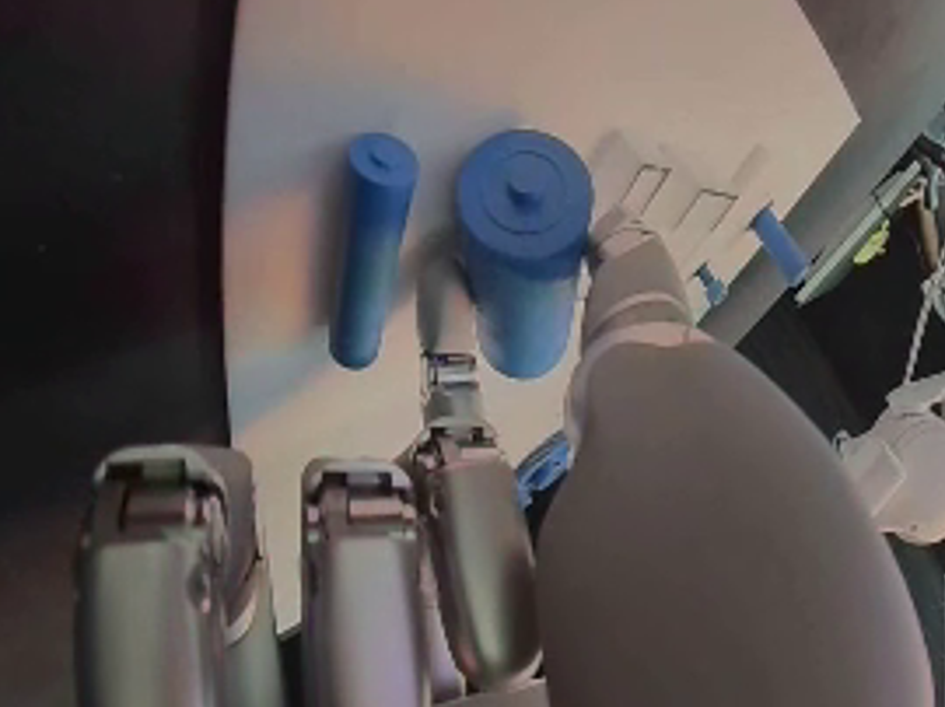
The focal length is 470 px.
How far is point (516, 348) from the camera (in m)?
0.137
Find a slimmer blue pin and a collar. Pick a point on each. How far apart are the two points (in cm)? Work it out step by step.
Slimmer blue pin: at (372, 243), depth ~ 8.9 cm
Collar: at (526, 243), depth ~ 10.8 cm
Difference in the image plane ~ 3.1 cm
Depth difference = 10.8 - 8.9 = 1.9 cm
Straight-line distance = sqrt(difference in the image plane**2 + depth difference**2) = sqrt(3.1**2 + 1.9**2) = 3.6 cm
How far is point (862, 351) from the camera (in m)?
2.312
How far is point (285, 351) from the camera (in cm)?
11.7
